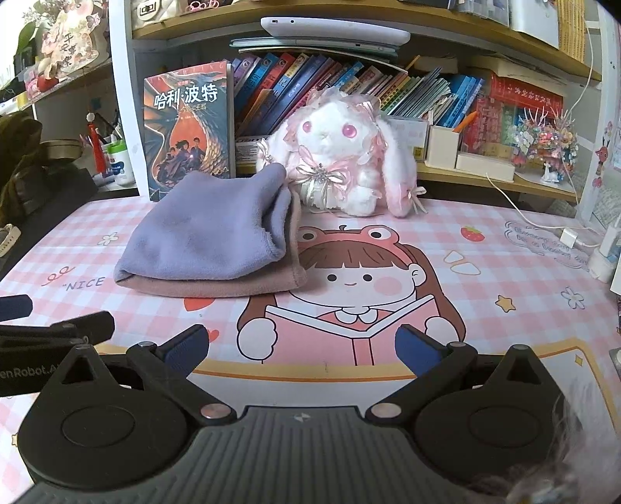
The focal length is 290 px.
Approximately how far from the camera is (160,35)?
1.183 ft

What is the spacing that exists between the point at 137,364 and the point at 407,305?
0.769ft

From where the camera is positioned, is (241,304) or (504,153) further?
(504,153)

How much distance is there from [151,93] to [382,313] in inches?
18.82

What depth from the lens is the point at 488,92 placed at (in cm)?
38.3

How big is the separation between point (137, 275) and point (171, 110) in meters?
0.289

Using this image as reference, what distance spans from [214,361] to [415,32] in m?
0.578

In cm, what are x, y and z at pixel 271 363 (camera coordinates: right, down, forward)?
(-2.1, 8.0, 21.0)

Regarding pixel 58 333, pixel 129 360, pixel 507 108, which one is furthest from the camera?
pixel 507 108

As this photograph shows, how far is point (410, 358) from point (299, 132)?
0.343m

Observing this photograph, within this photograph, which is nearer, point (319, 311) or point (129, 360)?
point (129, 360)

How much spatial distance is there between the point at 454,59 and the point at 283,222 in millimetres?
500

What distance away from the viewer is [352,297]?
0.266 metres

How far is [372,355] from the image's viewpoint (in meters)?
0.212

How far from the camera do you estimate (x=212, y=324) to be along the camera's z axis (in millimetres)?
243

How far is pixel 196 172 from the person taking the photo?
0.401m

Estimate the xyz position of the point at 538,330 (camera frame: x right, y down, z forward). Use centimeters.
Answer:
(23.6, 7.1, 20.8)

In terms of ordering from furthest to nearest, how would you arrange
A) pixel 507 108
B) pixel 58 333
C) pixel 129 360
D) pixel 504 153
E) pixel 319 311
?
pixel 504 153 → pixel 507 108 → pixel 319 311 → pixel 58 333 → pixel 129 360

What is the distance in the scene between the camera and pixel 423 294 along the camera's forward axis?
26.4cm

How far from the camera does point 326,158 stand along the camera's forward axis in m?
0.364

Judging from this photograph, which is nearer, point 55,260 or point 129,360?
point 129,360

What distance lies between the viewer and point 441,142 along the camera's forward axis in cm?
42.9

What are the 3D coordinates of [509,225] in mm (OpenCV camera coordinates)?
(331, -52, 369)
